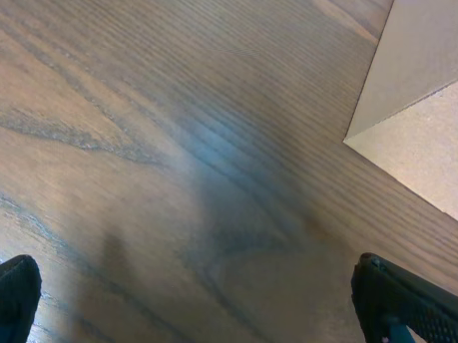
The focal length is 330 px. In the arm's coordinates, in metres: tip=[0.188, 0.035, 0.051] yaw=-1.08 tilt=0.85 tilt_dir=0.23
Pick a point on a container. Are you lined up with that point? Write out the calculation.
Container: at (449, 143)
Spot straight below the gripper: (153, 284)
Error right in the image ≈ 0.147 m
Error up in the image ≈ 0.071 m
Image right, in the arm's axes = (cos(yaw), sin(yaw)) = (cos(-1.08), sin(-1.08)) = (0.471, -0.882)
Image up, in the arm's axes = (-sin(yaw), cos(yaw)) = (0.882, 0.471)
Move = error right × image right + error up × image up = 0.147 × (0.471, -0.882) + 0.071 × (0.882, 0.471) = (0.132, -0.096) m
New position = tip + move = (0.188, 0.035) + (0.132, -0.096) = (0.320, -0.061) m
Length of the move = √(0.132² + (-0.096)²) = 0.163 m
Lined up (within 0.02 m)? 0.163 ≥ 0.02, so no
